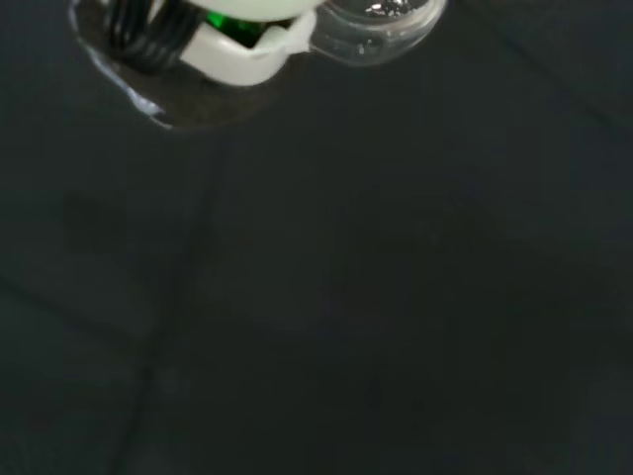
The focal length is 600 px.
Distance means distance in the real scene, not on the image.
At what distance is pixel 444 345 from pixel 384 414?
77mm

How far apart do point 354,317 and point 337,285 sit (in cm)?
2.4

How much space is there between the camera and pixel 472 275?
1.594 feet

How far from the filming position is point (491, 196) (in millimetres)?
528

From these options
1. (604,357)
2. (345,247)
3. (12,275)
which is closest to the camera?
(12,275)

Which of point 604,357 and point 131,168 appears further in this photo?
point 604,357

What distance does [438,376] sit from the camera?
1.426ft

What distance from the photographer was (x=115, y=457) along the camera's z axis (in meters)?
0.306

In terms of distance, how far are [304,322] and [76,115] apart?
0.184 meters

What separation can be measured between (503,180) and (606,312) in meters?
0.159

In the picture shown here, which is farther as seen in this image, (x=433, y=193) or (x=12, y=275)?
(x=433, y=193)

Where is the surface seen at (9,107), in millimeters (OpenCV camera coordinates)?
(-167, -71, 329)

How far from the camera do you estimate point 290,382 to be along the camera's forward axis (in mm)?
370

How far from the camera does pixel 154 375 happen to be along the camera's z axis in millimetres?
328

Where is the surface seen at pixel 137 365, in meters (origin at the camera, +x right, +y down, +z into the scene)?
(-0.097, 0.068, 0.325)

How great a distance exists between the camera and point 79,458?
0.297 m

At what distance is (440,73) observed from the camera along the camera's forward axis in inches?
21.33

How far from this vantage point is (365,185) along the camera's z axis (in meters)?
0.453

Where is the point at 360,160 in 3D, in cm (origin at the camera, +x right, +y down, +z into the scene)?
(3.1, -5.9, 45.8)

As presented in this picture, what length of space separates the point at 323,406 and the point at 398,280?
11.2 cm

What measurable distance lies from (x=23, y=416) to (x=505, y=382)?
1.105 ft

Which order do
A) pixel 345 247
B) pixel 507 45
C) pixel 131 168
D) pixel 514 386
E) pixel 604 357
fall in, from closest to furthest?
pixel 131 168
pixel 345 247
pixel 514 386
pixel 604 357
pixel 507 45
